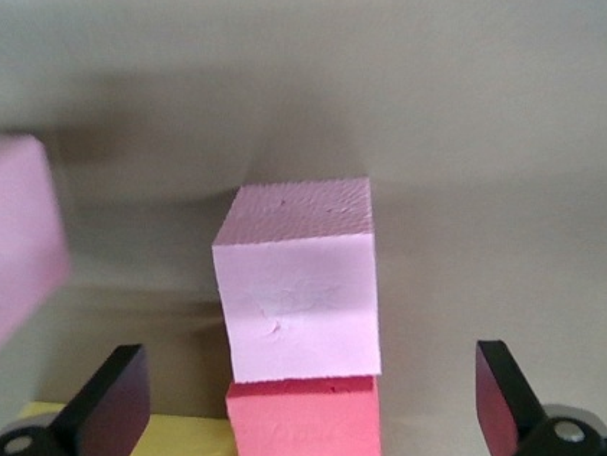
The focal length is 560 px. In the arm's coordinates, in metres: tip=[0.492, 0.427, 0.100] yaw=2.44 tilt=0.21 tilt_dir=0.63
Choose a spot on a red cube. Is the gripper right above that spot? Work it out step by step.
Red cube: at (304, 437)
Going straight down, the gripper lands at: (324, 274)
Error right in the picture ≈ -0.010 m
Error up in the picture ≈ -0.079 m
Picture right, in the arm's axes = (cos(yaw), sin(yaw)) = (cos(2.44), sin(2.44)) = (-0.764, 0.645)
Picture up, in the arm's axes = (-sin(yaw), cos(yaw)) = (-0.645, -0.764)
Move = error right × picture right + error up × picture up = -0.010 × (-0.764, 0.645) + (-0.079) × (-0.645, -0.764) = (0.059, 0.054) m
Target = tip + move = (0.492, 0.427) + (0.059, 0.054) = (0.551, 0.481) m
Length of the move = √(0.059² + 0.054²) = 0.080 m
Lined up (within 0.02 m)? 0.080 ≥ 0.02, so no
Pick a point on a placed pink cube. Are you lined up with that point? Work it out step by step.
Placed pink cube: at (299, 276)
Going straight down, the gripper lands at: (324, 274)
Error right in the picture ≈ -0.009 m
Error up in the picture ≈ -0.001 m
Picture right, in the arm's axes = (cos(yaw), sin(yaw)) = (cos(2.44), sin(2.44)) = (-0.764, 0.645)
Picture up, in the arm's axes = (-sin(yaw), cos(yaw)) = (-0.645, -0.764)
Move = error right × picture right + error up × picture up = -0.009 × (-0.764, 0.645) + (-0.001) × (-0.645, -0.764) = (0.008, -0.005) m
Target = tip + move = (0.492, 0.427) + (0.008, -0.005) = (0.500, 0.422) m
Length of the move = √(0.008² + (-0.005)²) = 0.009 m
Lined up (within 0.02 m)? 0.009 < 0.02, so yes
